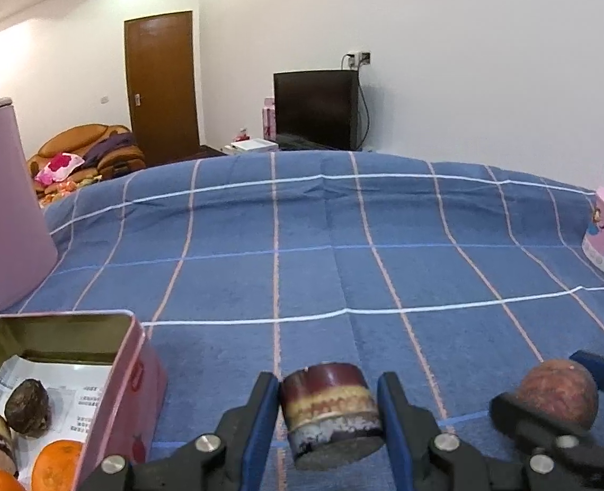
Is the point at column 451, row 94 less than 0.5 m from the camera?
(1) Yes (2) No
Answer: (2) No
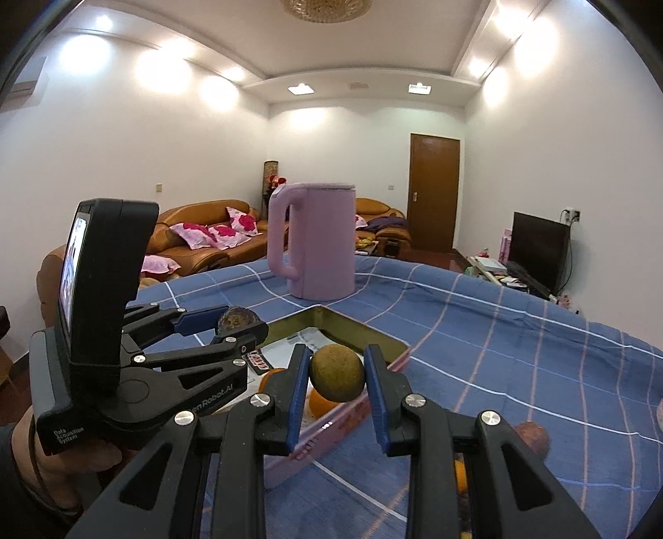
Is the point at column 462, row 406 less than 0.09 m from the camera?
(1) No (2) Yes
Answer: (1) No
